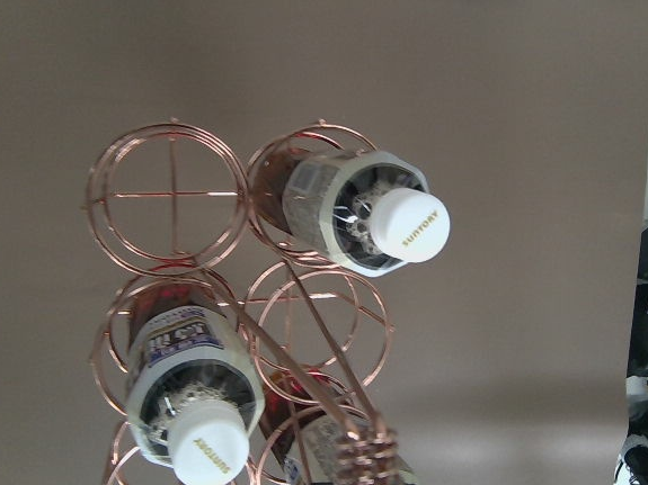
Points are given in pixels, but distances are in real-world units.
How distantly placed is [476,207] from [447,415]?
0.745ft

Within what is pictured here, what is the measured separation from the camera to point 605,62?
0.557 m

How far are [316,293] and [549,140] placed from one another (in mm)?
297

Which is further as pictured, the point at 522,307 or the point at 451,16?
the point at 522,307

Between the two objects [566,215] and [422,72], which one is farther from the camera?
[566,215]

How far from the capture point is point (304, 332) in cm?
53.8

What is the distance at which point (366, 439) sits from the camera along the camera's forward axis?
0.243 m

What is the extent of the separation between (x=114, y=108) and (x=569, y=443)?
60.1 cm

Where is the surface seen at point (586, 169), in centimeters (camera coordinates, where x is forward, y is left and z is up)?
(56.5, -28.5, 8.0)

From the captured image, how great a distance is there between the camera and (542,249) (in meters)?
0.567

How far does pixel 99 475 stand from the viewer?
525 mm

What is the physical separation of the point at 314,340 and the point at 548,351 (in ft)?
0.856

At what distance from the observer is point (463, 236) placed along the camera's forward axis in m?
0.552

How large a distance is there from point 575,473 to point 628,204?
0.311 meters

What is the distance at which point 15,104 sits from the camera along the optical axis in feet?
1.573

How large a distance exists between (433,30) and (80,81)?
34.5 centimetres

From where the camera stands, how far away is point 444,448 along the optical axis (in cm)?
57.2

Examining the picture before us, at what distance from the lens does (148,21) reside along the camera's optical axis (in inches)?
19.24

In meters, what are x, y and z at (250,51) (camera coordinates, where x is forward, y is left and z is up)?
(0.504, 0.071, 0.185)

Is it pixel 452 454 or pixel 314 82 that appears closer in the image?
pixel 314 82

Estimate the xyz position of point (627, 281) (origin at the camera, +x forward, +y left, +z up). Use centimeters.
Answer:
(58.5, -34.0, -4.4)
